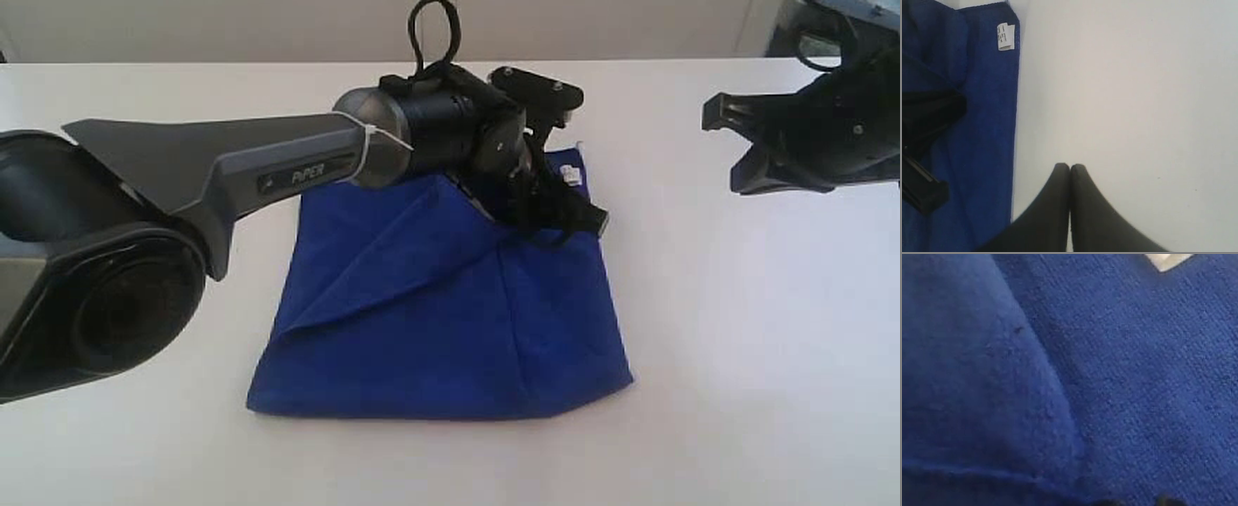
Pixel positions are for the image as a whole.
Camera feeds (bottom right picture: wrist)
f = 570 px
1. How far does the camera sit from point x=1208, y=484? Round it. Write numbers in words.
twelve centimetres
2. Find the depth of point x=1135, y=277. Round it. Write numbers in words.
fourteen centimetres
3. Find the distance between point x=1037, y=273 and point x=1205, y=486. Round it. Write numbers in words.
seven centimetres
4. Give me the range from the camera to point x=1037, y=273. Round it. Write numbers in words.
fourteen centimetres
